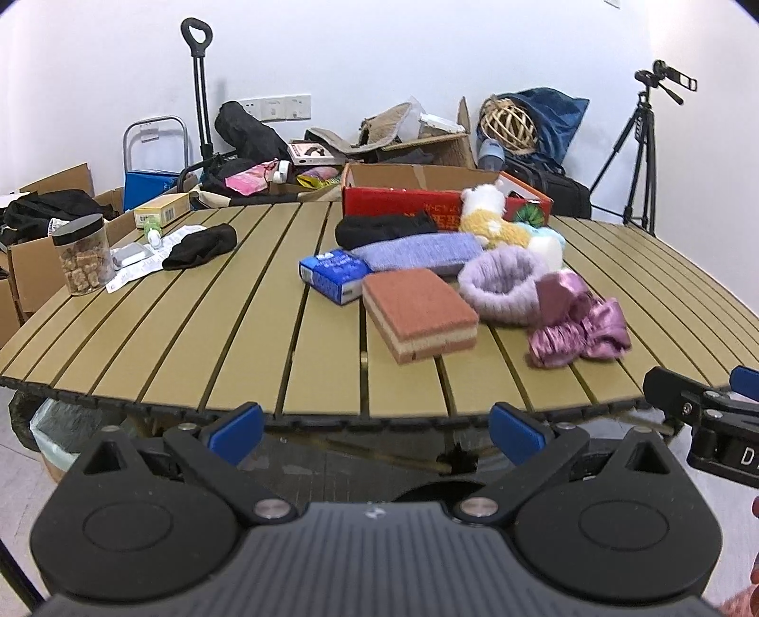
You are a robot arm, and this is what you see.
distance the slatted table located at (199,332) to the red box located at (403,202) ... 33 centimeters
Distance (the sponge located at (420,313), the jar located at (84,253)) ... 44 centimeters
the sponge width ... 8 centimeters
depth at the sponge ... 28 centimeters
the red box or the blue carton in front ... the blue carton
